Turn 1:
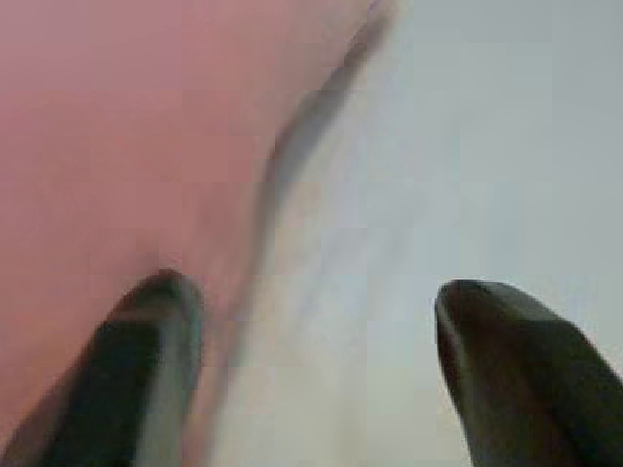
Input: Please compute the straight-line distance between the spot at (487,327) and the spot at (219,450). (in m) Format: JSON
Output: {"result_m": 0.112}
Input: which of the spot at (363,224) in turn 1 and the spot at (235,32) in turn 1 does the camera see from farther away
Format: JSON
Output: {"result": "spot at (363,224) in turn 1"}
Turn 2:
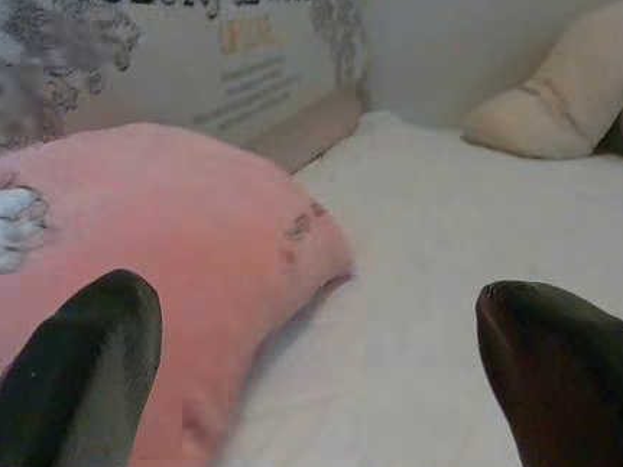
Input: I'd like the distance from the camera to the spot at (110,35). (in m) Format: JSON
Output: {"result_m": 0.537}
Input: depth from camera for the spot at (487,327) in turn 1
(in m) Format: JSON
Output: {"result_m": 0.085}
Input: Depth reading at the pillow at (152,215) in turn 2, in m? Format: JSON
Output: {"result_m": 0.384}
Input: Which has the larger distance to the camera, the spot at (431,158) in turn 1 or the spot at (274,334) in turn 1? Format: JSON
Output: {"result": "spot at (431,158) in turn 1"}
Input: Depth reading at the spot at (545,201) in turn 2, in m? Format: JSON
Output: {"result_m": 0.865}
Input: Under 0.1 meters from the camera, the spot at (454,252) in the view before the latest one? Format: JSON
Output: {"result": false}
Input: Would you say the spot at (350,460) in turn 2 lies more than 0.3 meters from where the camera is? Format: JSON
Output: {"result": true}
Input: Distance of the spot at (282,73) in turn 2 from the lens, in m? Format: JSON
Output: {"result_m": 0.918}
